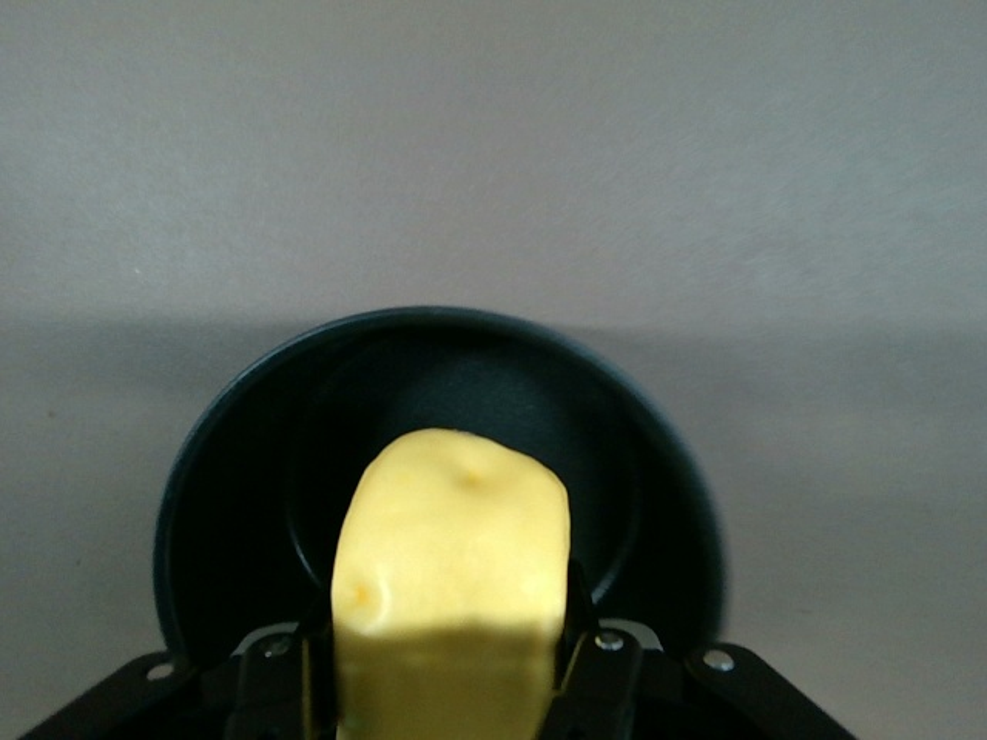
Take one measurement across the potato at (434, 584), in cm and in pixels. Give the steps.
Real size ≈ 4.9 cm
Endpoints: (332, 584), (566, 584)
Size in pixels = 566 - 332 = 234 px
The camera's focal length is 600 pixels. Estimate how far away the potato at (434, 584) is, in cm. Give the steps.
Distance = focal length · real size / size in pixels = 600 · 4.9 / 234 = 12.6 cm
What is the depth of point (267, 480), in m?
0.24
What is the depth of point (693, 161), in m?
0.24
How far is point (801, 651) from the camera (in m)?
0.27
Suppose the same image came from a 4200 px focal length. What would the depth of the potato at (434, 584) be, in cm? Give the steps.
Distance = focal length · real size / size in pixels = 4200 · 4.9 / 234 = 87.9 cm
